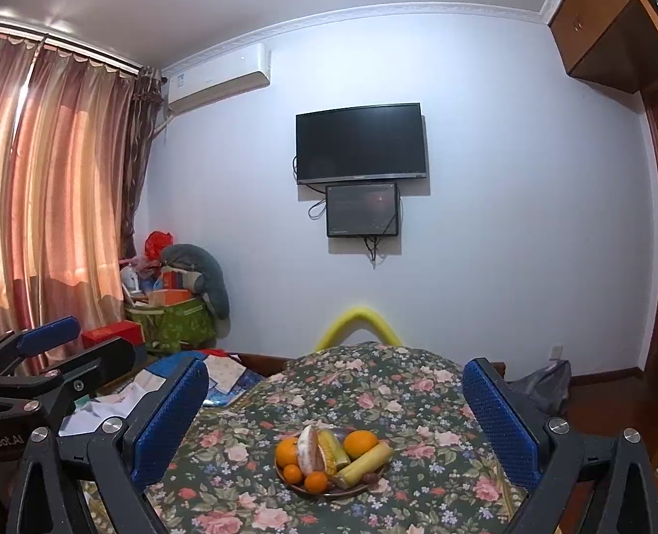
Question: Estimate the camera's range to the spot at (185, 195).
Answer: 79.4 inches.

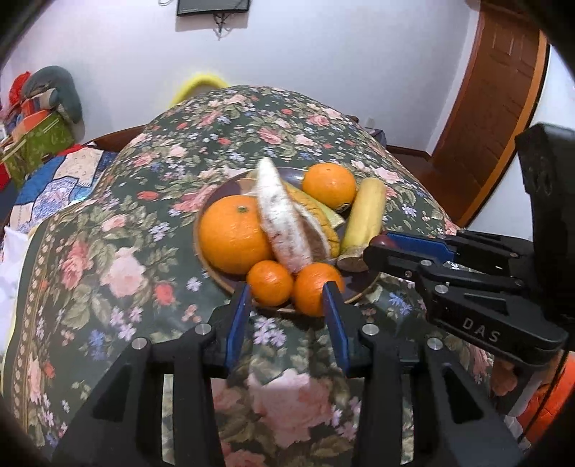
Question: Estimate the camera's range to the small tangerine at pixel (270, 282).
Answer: 5.6 inches.

